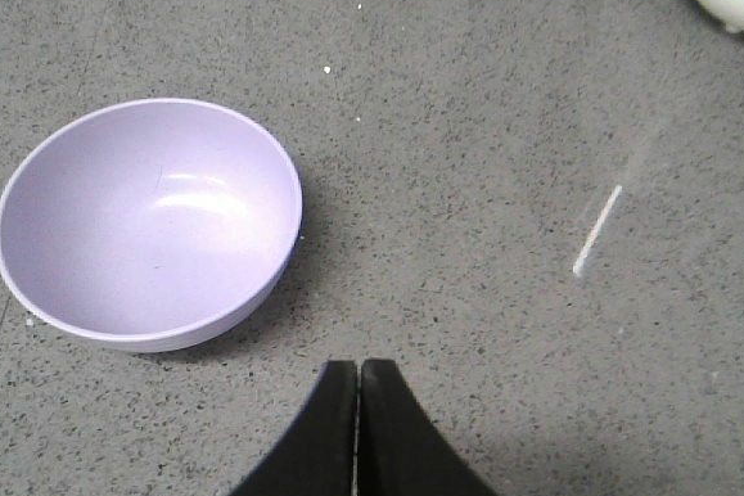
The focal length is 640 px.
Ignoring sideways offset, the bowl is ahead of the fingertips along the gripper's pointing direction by 8.8 in.
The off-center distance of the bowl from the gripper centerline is 4.4 in left.
